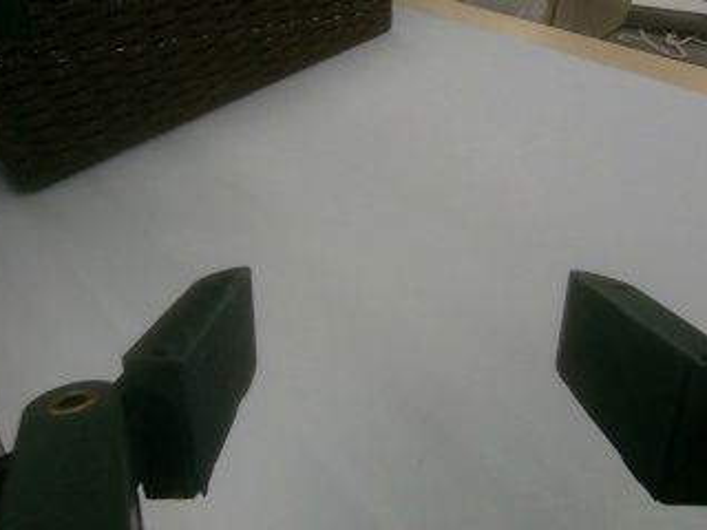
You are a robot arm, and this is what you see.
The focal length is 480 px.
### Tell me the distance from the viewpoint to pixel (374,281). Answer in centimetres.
26.1

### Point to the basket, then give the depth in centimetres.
(175,71), 37.1 centimeters

